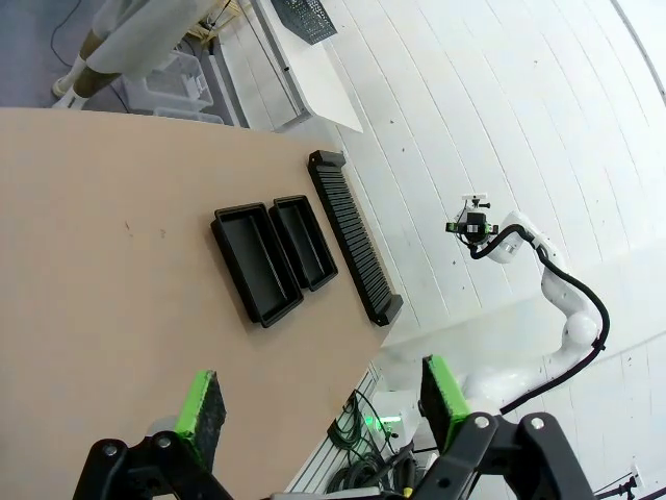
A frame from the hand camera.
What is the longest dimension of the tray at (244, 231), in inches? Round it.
~7in

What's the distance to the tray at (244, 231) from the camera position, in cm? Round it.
~62cm

